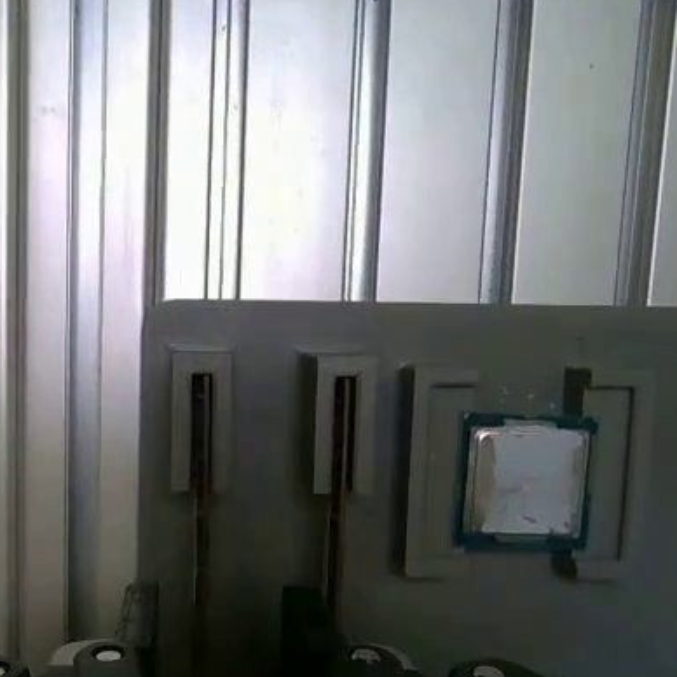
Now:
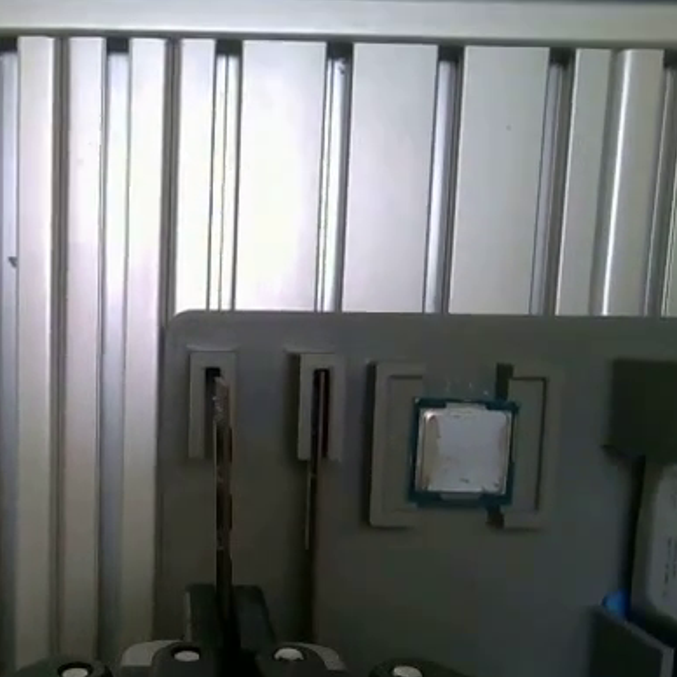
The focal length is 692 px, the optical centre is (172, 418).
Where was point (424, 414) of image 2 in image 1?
[476, 434]
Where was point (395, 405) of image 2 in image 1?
[438, 422]
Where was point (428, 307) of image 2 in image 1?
[480, 299]
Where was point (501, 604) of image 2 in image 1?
[568, 672]
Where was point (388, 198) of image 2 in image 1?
[431, 159]
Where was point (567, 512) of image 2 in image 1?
[656, 558]
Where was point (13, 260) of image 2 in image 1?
out of view
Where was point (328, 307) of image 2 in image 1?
[355, 298]
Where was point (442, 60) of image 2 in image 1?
out of view
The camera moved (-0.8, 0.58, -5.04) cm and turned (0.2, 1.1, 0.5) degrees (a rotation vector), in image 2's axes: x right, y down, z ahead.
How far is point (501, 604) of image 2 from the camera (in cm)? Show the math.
Match in image 1: (568, 672)
Lens distortion: small
Corrected for the turn = (568, 672) rotated by (-0.2, -1.1, -0.5) degrees = (553, 669)
Parallax in y = 669 - 604 = 65 px
Pixels from centre = 669 - 418 = 251 px
Depth = (focal length * move down - pixels from centre * move ahead) / parallax = (692 * 0.58 - 251 * (-5.04)) / 65 = (401.36 - (-1265.04)) / 65 = 1666.4 / 65 = 25.6 cm
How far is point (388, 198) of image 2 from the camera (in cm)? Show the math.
Match in image 1: (431, 159)
Lens distortion: small
Corrected for the turn = (431, 159) rotated by (-0.2, -1.1, -0.5) degrees = (413, 161)
Parallax in y = 161 - 198 = -37 px
Pixels from centre = 161 - 418 = -257 px
Depth = (focal length * move down - pixels from centre * move ahead) / parallax = (692 * 0.58 - (-257) * (-5.04)) / (-37) = (401.36 - 1295.28) / (-37) = -893.92 / (-37) = 24.2 cm
